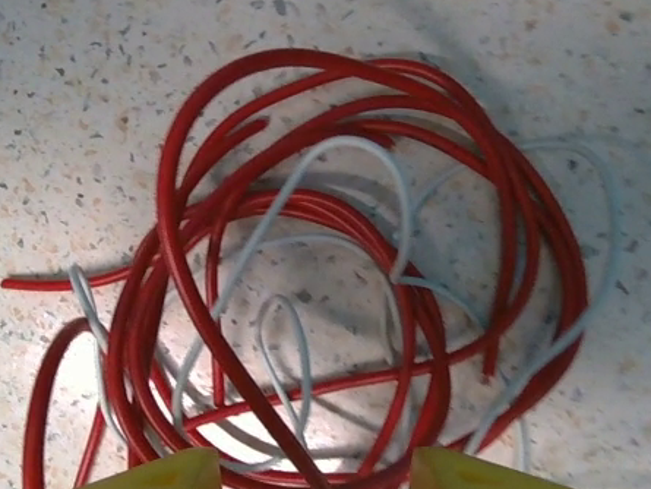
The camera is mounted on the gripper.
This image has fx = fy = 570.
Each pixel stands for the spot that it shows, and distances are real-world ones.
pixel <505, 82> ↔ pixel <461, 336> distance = 0.063m
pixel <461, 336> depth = 0.145m
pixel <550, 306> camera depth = 0.142m
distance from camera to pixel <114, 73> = 0.154m
